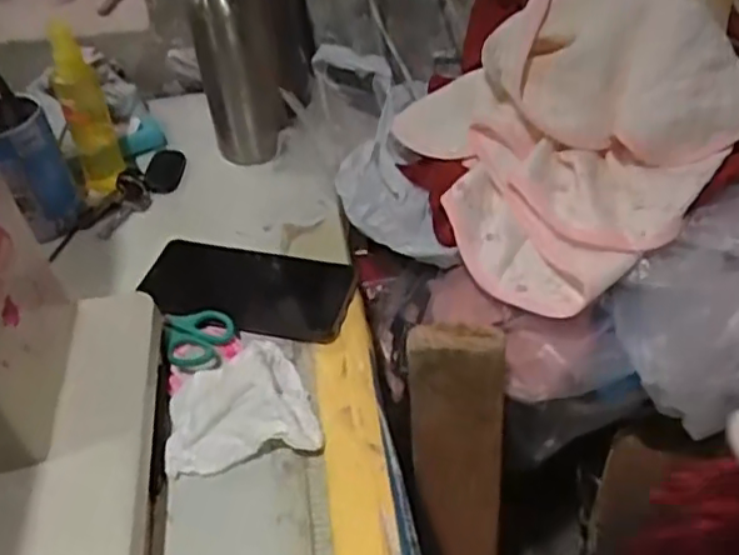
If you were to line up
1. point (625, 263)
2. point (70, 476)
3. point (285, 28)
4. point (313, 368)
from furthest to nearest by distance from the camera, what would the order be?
point (285, 28) > point (625, 263) > point (313, 368) > point (70, 476)

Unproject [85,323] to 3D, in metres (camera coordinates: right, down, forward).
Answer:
(-0.195, 0.031, 0.515)

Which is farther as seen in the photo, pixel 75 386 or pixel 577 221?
pixel 577 221

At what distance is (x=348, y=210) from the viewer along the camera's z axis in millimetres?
668

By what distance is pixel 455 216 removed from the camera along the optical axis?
0.67 metres

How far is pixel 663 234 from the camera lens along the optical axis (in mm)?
633

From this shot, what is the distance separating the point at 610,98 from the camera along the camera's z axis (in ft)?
2.25

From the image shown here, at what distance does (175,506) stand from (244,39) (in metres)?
0.39

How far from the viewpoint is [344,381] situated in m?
0.53

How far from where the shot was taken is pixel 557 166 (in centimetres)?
68.8

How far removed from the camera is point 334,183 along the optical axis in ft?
2.23

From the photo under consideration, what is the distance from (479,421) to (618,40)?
35.9 centimetres

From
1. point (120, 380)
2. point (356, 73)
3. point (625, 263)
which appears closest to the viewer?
point (120, 380)

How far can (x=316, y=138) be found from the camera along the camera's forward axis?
27.59 inches

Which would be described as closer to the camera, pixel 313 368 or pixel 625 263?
pixel 313 368

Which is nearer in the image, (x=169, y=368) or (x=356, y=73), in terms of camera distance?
(x=169, y=368)

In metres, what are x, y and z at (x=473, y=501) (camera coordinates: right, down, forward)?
(0.090, 0.195, 0.640)

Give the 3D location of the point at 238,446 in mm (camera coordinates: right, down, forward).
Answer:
(-86, 111, 487)

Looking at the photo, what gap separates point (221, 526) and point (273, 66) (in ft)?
1.38

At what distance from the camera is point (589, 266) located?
24.70 inches

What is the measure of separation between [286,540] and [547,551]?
816 mm

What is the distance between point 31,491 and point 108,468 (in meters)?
0.04

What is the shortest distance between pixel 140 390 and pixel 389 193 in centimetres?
31.9
